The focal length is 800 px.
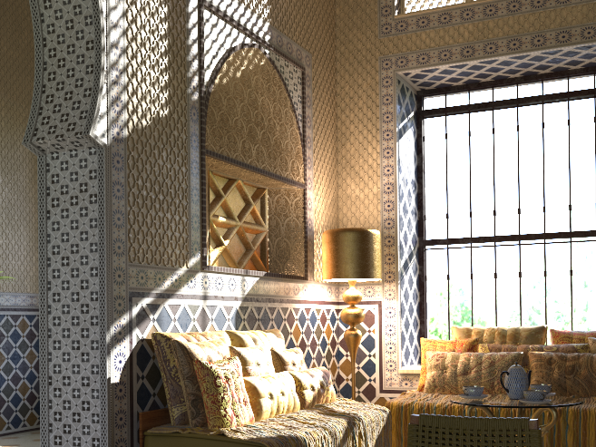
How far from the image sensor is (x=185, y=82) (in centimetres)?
780

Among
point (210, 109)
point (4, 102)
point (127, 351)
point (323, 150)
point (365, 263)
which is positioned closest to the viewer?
point (127, 351)

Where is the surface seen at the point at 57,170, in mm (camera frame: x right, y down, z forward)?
(-2000, -431, 6776)

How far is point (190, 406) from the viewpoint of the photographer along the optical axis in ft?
21.8

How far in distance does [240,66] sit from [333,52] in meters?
2.77

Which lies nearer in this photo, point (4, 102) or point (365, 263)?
point (365, 263)

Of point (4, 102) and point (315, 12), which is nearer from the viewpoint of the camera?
point (315, 12)

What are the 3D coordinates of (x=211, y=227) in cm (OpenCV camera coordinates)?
(-91, 4, 856)

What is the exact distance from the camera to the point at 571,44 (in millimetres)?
10033

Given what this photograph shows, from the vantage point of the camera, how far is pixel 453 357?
9.49m

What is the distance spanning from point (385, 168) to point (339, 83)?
1.37 metres

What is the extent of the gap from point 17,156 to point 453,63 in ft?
22.2

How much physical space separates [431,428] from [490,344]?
6125 millimetres

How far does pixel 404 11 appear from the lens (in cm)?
1128

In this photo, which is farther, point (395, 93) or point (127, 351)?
point (395, 93)

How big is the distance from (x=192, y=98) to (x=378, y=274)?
336 centimetres

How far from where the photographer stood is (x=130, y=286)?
22.2 feet

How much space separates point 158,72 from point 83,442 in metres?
3.33

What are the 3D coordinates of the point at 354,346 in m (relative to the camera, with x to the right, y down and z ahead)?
(0.70, 1.53, 9.90)

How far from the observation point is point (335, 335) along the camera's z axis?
424 inches

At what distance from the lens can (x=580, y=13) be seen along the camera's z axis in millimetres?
10044

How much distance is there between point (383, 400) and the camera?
34.6 feet

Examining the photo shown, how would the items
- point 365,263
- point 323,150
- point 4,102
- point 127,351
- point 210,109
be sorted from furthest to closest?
point 4,102
point 323,150
point 365,263
point 210,109
point 127,351
